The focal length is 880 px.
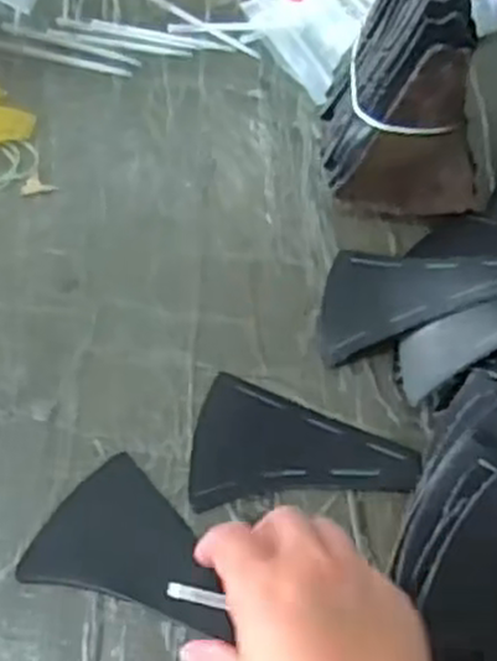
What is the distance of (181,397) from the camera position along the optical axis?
495 millimetres

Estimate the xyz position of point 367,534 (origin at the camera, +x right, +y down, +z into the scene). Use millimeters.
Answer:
(61, 106, 454)

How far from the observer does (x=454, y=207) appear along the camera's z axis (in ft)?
1.847

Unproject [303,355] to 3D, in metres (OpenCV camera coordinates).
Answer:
(0.031, 0.015, 0.516)

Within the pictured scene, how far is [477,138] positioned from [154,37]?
24.7cm

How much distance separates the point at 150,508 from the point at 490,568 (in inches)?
6.74

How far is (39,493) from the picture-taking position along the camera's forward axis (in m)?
0.454

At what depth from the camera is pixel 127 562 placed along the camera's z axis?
0.436 m

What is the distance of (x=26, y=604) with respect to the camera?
0.421 m

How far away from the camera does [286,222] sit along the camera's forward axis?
575mm

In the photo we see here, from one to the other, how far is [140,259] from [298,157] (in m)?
0.133

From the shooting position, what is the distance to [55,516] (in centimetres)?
44.7

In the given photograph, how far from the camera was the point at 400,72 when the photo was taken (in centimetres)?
50.5

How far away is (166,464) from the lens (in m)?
0.471

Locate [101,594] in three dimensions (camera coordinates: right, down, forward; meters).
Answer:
(-0.073, 0.131, 0.425)

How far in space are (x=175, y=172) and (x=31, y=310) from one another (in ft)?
0.467

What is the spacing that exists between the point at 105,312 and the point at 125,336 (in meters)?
0.022

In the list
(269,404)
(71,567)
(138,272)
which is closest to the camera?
(71,567)

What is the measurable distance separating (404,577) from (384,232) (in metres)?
0.238

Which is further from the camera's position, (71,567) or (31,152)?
(31,152)

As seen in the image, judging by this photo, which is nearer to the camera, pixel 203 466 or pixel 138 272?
pixel 203 466

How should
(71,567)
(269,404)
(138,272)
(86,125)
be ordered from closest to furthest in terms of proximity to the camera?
(71,567) → (269,404) → (138,272) → (86,125)

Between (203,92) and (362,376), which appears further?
(203,92)
